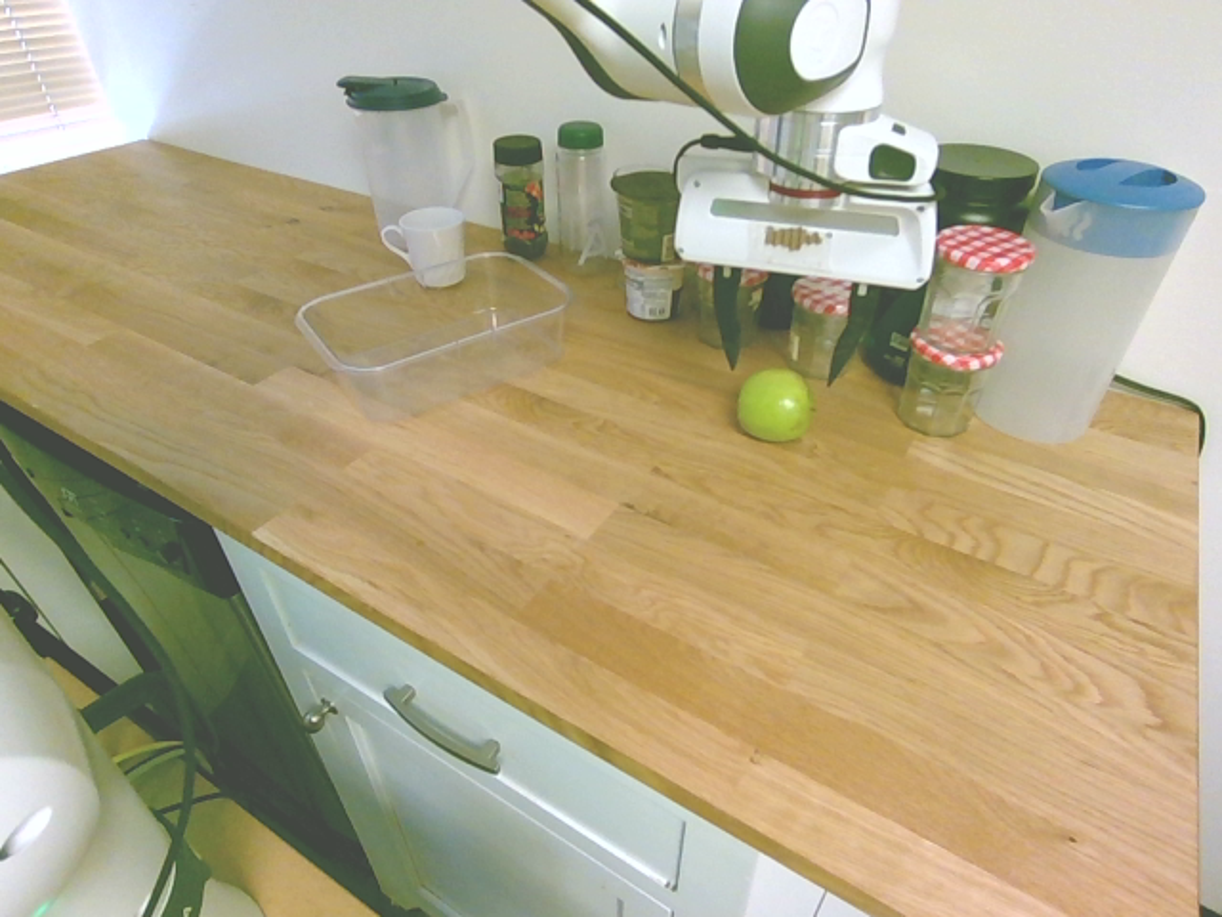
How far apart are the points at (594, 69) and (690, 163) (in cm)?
11.3
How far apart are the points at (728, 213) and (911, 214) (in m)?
0.133
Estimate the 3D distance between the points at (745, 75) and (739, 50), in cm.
1.3
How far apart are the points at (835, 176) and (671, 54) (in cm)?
14.7
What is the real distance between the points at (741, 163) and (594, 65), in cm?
13.6
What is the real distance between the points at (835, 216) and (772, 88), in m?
0.152
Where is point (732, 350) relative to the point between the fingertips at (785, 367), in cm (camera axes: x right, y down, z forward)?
-4.7, -1.5, -0.3
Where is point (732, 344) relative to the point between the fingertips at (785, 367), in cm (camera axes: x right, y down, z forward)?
-4.8, -1.9, -0.6
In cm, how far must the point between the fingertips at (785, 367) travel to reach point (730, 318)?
6.8
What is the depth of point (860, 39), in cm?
44.1
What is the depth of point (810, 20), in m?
0.408
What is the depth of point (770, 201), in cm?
56.5
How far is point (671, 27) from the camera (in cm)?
43.4
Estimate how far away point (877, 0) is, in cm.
45.8
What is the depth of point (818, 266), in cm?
57.6
